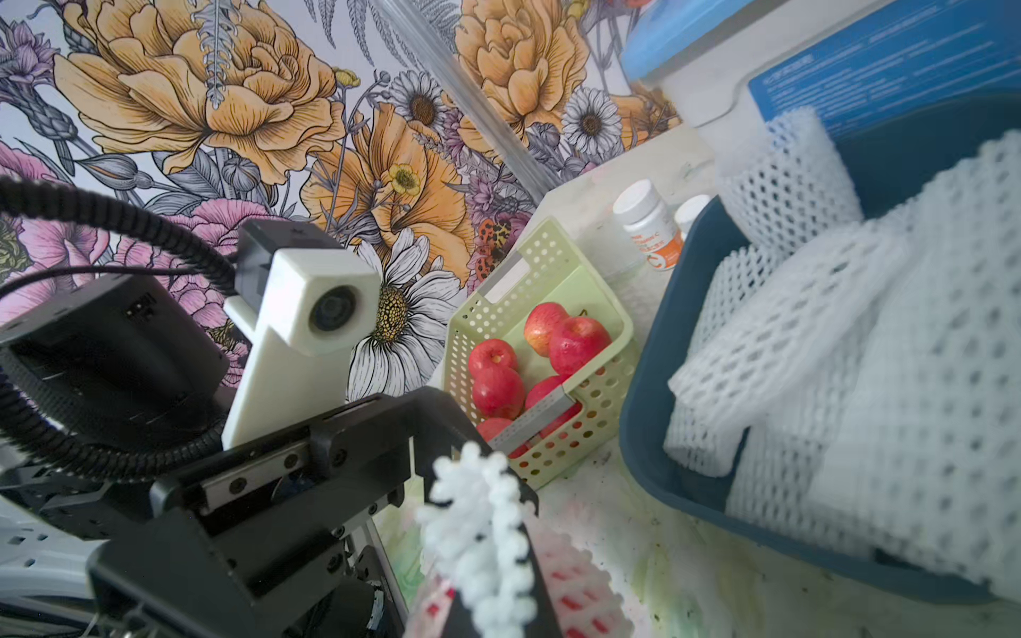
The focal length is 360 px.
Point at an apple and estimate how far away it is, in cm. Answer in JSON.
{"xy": [547, 315], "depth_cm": 38.4}
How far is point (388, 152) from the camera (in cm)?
69.1
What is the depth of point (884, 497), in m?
0.109
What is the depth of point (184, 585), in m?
0.098
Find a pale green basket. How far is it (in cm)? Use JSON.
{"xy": [558, 277], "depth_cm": 51.1}
